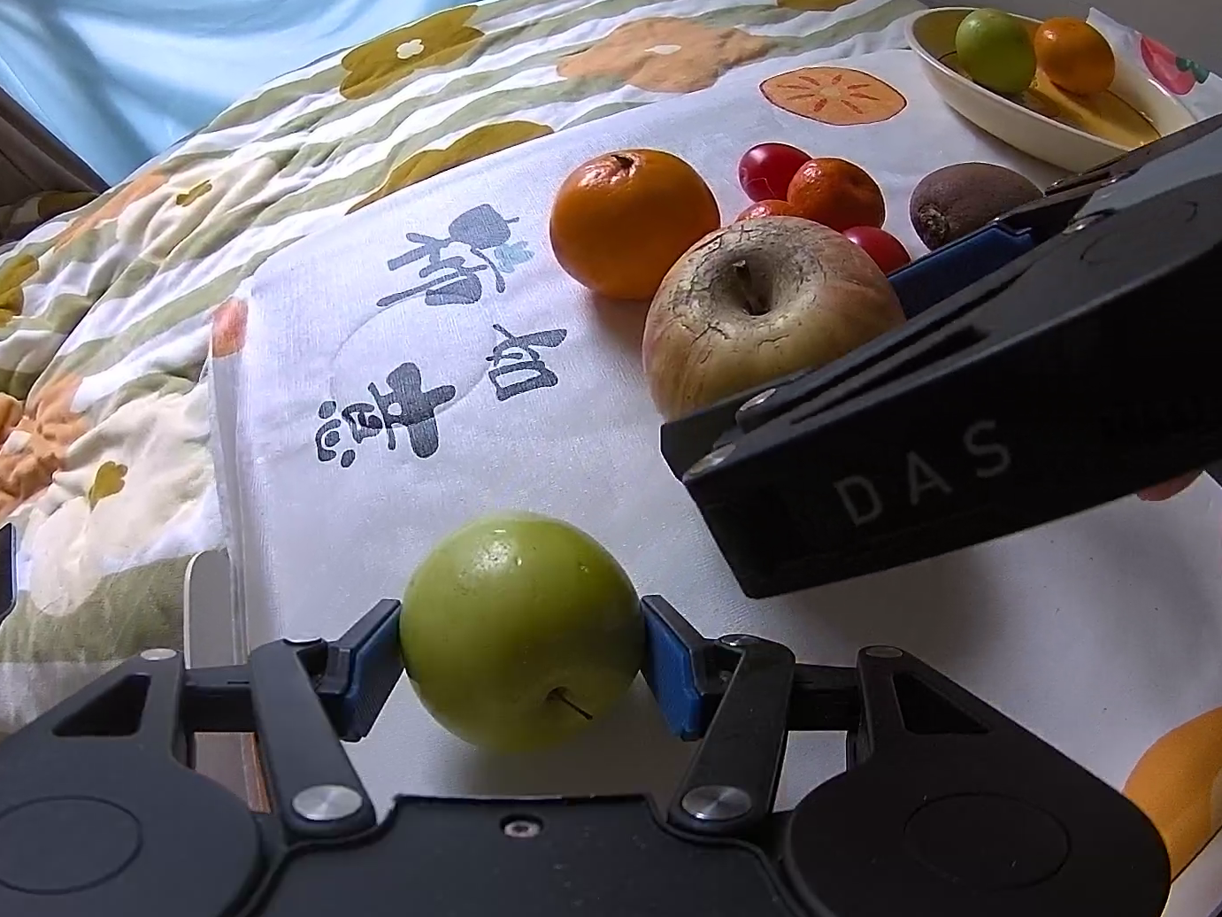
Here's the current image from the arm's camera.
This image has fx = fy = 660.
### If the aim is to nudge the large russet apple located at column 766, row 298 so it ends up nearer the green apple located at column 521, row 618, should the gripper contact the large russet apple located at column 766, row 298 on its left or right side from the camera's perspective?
Right.

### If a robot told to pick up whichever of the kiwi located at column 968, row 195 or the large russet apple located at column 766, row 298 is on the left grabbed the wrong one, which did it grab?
The kiwi.

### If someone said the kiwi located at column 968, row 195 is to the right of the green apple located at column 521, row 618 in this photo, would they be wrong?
No.

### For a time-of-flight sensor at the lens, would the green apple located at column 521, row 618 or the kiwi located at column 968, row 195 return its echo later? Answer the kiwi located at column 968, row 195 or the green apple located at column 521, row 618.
The kiwi.

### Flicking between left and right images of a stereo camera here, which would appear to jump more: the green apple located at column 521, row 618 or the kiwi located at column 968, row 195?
The green apple.

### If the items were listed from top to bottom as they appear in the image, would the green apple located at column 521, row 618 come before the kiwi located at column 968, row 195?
No.

